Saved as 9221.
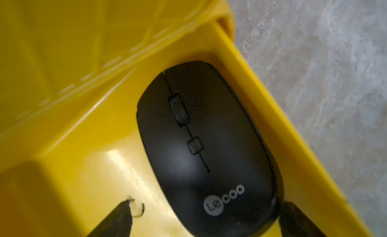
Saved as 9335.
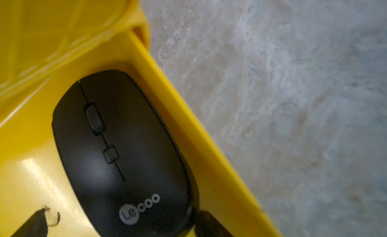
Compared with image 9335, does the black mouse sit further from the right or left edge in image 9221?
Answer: left
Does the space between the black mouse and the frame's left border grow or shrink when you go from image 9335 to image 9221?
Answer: grow
